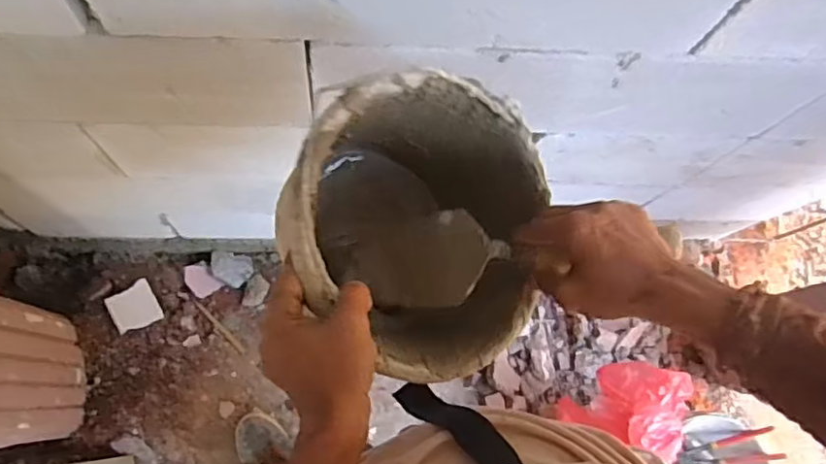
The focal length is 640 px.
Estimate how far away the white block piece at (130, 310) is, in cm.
137.4
